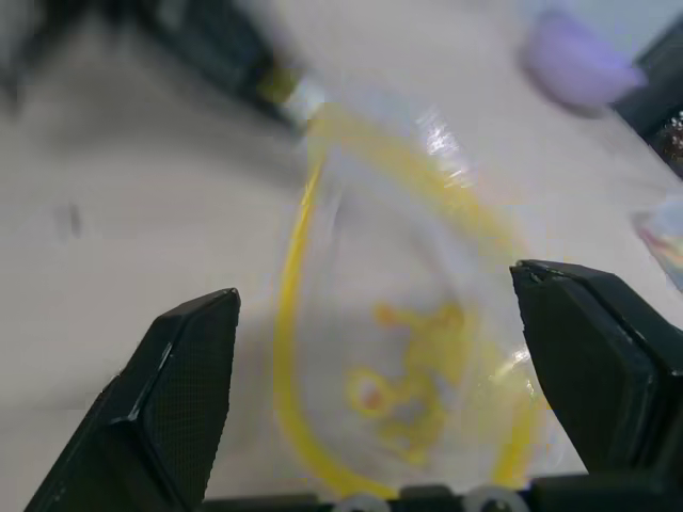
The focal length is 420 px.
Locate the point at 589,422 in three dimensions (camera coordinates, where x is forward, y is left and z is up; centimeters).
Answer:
(6.9, -4.2, -2.8)

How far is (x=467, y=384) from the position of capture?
0.578ft

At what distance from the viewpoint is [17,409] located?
0.104 meters

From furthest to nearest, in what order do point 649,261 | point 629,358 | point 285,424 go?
point 649,261 > point 285,424 > point 629,358

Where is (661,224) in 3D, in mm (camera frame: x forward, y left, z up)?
(349, -272, 26)

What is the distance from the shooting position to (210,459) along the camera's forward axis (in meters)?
0.080

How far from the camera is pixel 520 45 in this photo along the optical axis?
44.8 centimetres

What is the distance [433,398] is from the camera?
0.542 ft

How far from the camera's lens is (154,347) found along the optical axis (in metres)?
0.071

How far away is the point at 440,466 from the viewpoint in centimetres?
15.1

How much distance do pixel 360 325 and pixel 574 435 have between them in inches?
3.90

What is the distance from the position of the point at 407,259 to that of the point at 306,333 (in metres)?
0.066

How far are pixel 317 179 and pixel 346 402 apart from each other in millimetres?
98

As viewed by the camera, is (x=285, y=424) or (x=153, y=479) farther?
(x=285, y=424)

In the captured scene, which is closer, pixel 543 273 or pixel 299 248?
pixel 543 273

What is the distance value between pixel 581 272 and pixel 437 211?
0.466 ft

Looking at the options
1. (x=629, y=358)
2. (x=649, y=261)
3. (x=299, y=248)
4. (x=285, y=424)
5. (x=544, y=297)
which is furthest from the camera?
(x=649, y=261)

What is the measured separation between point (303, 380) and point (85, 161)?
0.107 meters

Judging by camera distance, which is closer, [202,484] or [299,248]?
[202,484]

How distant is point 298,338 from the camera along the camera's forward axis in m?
0.151

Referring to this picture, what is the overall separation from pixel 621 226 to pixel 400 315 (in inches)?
10.04

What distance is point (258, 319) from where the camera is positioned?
148 millimetres

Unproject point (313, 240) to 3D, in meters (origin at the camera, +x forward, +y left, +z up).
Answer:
(0.177, 0.009, 0.006)
